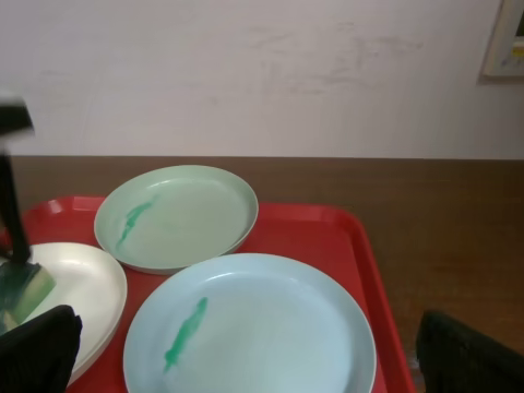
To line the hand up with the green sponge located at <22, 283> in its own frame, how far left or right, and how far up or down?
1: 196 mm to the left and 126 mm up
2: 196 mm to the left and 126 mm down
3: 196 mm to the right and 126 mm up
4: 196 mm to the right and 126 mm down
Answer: 2
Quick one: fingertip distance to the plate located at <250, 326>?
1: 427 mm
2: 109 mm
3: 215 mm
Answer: 3
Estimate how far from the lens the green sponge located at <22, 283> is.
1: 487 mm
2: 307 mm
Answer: 2
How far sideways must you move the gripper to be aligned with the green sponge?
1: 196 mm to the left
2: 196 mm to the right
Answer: 1
